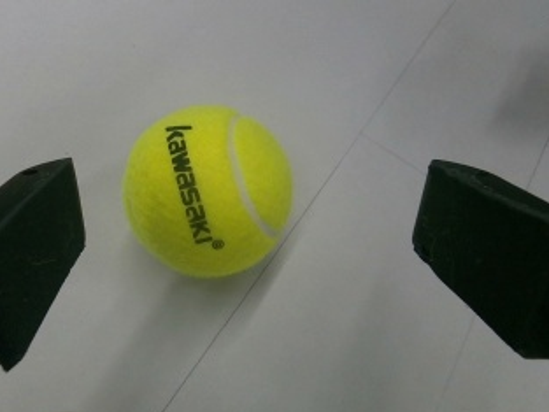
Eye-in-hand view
(1) For my lab report, what is the width of the fuzzy yellow ball (millimetres)?
Solution: The true width of the fuzzy yellow ball is 61 mm.
